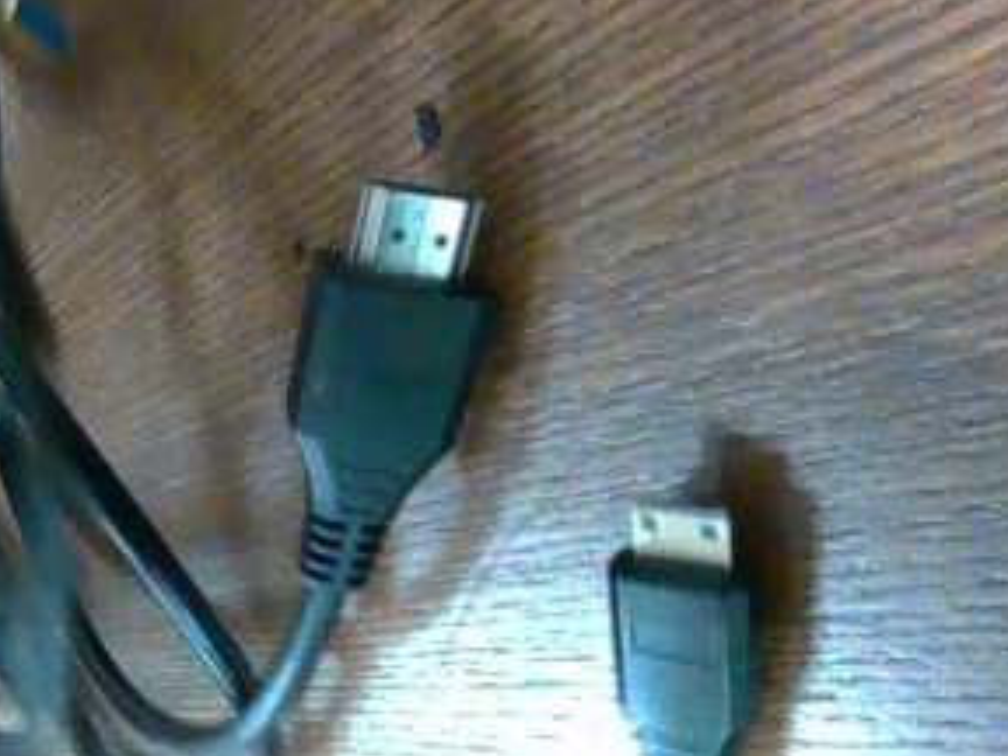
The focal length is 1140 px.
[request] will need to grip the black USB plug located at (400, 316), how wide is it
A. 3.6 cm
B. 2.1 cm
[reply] B.
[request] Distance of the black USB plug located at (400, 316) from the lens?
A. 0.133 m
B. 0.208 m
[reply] A.
